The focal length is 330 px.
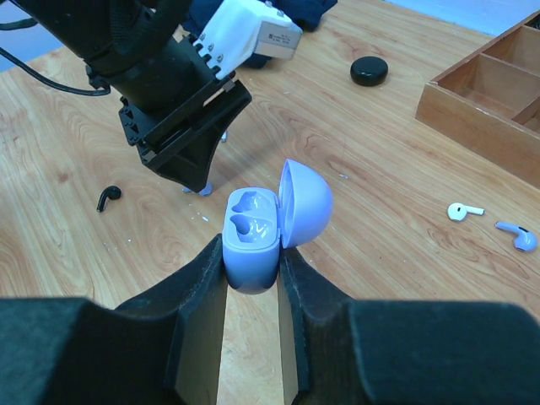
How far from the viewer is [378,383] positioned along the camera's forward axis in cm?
2.9

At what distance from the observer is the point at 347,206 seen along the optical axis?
326mm

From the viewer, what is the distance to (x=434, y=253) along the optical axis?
0.287 meters

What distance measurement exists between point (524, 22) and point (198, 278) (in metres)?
0.516

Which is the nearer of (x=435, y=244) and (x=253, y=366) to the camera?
(x=253, y=366)

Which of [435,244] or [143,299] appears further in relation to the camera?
[435,244]

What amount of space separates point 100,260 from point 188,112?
0.179 metres

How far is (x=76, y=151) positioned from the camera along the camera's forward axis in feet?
1.381

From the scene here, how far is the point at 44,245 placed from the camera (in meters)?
0.336

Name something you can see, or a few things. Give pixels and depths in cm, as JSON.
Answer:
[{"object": "black earbud", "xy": [109, 197], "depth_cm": 36.0}, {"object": "pale purple charging case", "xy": [251, 241], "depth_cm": 11.5}]

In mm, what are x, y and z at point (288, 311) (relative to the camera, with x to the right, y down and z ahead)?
(5, 27, 79)

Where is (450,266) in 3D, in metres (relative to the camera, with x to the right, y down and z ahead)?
(0.156, 0.056, 0.278)

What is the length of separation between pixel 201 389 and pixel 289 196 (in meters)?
0.064

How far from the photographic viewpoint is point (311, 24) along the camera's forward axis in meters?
0.530

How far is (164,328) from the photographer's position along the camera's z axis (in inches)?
2.13

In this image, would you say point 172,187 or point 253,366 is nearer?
point 253,366

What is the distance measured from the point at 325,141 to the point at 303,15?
0.267 meters

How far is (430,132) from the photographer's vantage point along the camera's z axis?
37.4 centimetres
